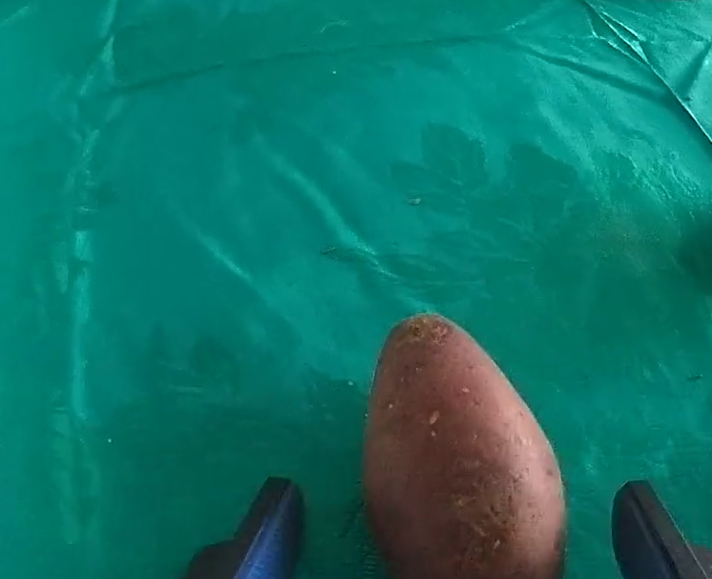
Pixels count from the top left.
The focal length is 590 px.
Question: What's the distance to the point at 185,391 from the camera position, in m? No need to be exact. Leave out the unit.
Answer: 0.15

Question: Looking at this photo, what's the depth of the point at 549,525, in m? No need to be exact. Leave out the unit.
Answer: 0.10

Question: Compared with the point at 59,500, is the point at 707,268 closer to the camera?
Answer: nope

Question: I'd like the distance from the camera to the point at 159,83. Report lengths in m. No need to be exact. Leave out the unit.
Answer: 0.22

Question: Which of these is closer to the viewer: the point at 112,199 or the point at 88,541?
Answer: point at 88,541

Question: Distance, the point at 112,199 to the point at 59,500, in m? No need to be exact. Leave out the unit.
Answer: 0.10

